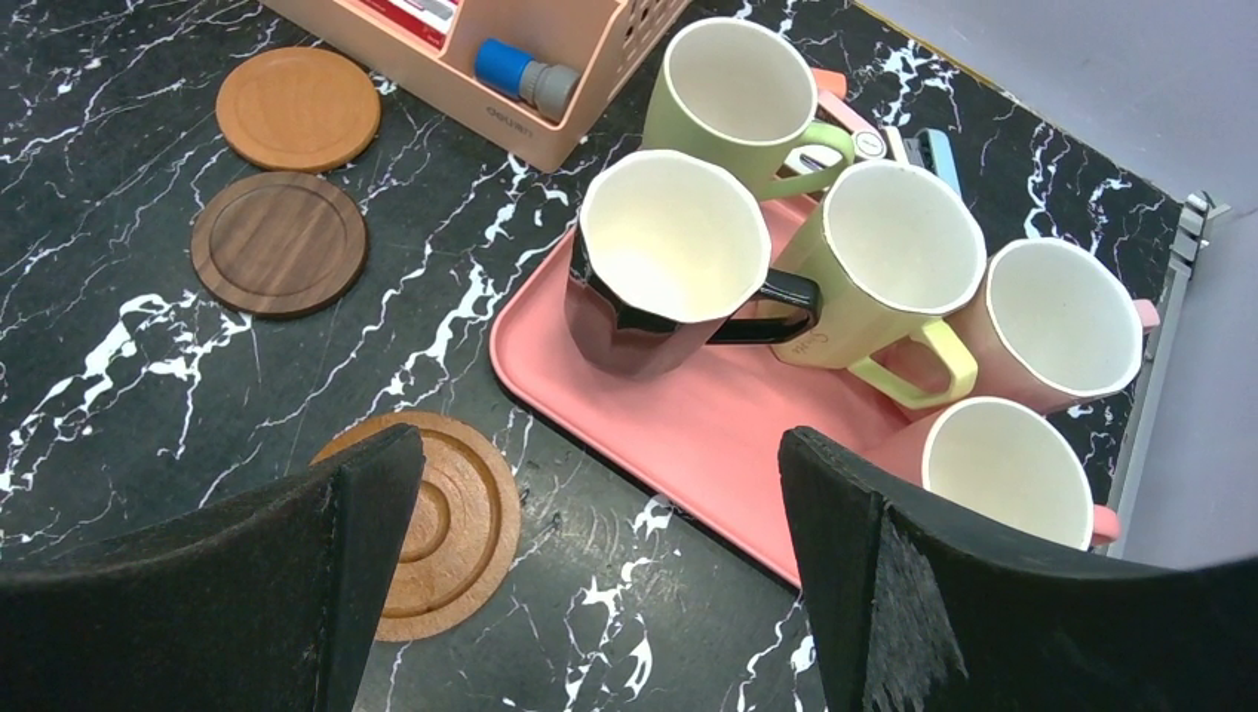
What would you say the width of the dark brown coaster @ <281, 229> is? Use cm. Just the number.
8.8
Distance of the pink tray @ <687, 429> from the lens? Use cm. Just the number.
36.1
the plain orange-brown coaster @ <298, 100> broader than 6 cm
yes
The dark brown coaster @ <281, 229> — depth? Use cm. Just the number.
35.3
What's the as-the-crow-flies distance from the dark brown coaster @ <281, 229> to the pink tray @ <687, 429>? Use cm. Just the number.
25.1
